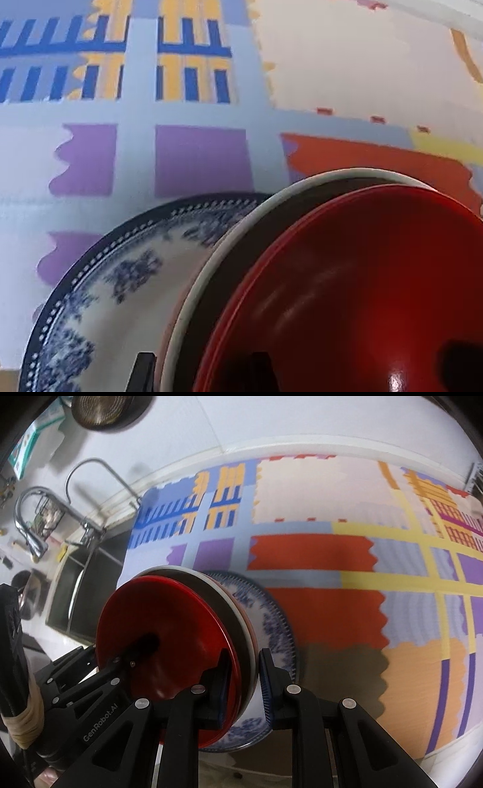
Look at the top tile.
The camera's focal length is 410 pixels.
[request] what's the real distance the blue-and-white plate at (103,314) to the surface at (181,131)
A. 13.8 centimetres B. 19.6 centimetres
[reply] A
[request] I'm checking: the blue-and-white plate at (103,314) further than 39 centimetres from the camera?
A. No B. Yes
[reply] A
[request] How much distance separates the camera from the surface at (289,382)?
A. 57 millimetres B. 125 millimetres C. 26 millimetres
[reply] B
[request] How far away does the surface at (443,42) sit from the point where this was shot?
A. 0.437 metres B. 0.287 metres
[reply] A
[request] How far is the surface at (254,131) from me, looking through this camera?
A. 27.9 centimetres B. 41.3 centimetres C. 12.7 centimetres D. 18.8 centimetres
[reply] A
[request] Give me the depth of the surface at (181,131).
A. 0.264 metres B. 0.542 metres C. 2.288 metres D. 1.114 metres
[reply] A
